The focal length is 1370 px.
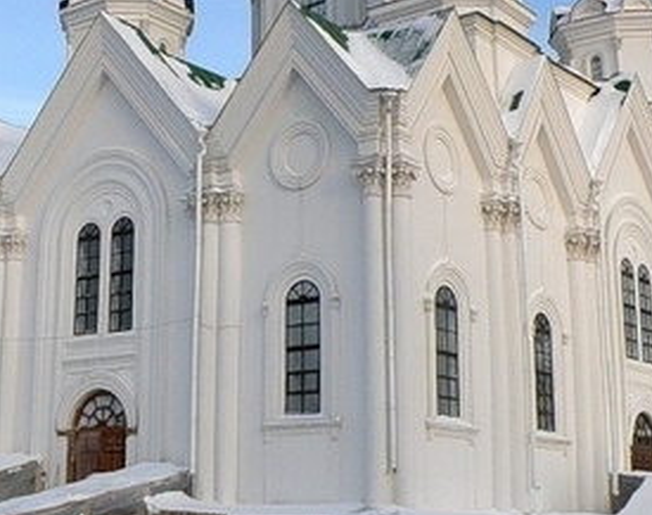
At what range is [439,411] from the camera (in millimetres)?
26151

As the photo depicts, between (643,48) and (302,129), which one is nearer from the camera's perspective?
(302,129)

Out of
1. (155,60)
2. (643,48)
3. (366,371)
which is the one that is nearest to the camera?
(366,371)

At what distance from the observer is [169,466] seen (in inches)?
1045

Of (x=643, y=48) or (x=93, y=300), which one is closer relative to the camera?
(x=93, y=300)

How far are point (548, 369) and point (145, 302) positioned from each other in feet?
28.2

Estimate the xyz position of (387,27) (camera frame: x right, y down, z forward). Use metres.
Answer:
(1.42, -5.30, 31.54)

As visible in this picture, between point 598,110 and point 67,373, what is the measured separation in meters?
14.5

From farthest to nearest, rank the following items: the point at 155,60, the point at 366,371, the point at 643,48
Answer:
the point at 643,48 → the point at 155,60 → the point at 366,371

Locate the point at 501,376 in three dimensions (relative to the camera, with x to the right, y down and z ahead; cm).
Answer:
(340, 230, 2751)

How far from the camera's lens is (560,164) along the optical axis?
3079 cm

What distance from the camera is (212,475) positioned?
26189 mm

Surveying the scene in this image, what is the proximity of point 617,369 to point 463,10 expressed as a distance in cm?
870

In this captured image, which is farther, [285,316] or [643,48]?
[643,48]

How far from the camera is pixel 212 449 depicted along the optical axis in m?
26.3

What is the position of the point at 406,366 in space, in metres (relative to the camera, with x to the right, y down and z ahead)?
(1.43, 1.95, 25.15)

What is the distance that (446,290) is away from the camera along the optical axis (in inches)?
1065

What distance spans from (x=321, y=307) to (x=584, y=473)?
7253mm

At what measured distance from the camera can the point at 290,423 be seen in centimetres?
2590

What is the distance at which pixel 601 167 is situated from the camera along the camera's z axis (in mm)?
32221

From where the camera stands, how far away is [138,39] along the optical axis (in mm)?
30218

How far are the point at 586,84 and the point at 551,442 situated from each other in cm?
1014

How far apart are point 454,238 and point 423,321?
7.34 feet
